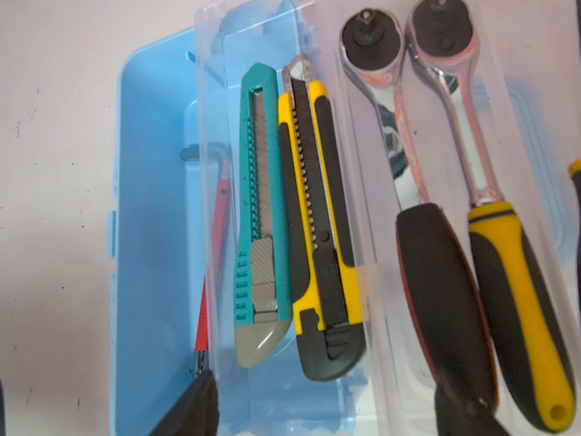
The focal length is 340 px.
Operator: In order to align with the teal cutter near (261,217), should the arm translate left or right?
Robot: left
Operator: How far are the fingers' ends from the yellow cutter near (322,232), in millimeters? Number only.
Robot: 82
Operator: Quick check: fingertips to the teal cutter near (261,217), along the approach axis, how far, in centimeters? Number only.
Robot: 10.3
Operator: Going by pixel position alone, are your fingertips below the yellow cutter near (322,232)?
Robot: yes
